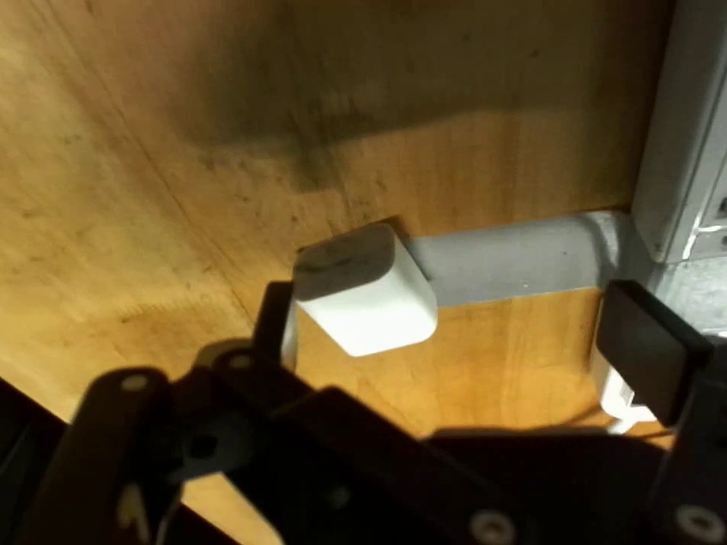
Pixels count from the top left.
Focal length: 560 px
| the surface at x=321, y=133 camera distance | 17.4cm |
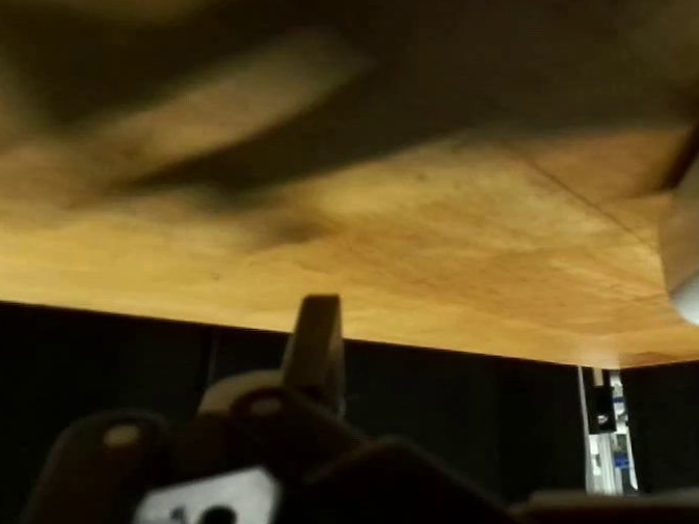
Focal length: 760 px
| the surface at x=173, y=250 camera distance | 17.8cm |
